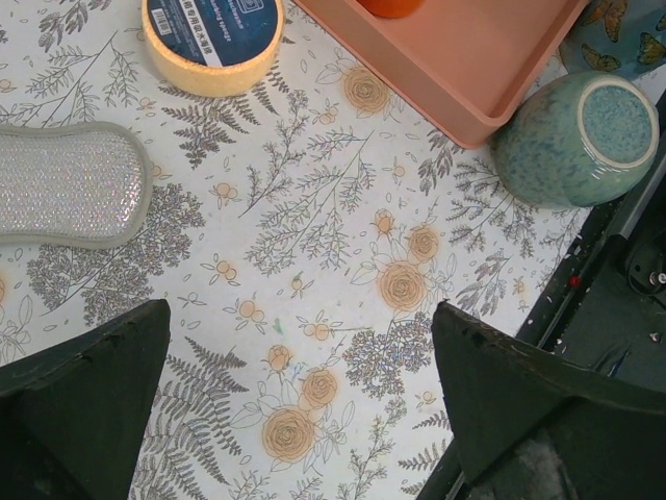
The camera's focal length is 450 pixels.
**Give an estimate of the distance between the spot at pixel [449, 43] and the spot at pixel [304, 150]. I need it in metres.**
0.16 m.

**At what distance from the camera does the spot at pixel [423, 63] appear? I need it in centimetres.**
37 cm.

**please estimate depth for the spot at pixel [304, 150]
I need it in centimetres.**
37 cm.

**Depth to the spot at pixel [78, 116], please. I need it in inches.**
13 in.

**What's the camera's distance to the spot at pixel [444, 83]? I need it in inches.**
14 in.

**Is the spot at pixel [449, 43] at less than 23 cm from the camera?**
No.

